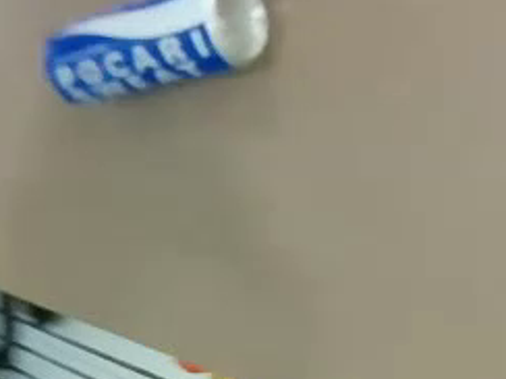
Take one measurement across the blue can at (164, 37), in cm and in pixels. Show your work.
True span ≈ 13.6 cm
Endpoints: (47, 67), (266, 12)
Span in pixels = sqrt((266 - 47)^2 + (67 - 12)^2) = 226 px
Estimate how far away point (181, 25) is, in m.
0.39
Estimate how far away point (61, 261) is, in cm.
54.3
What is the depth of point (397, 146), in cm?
37.1
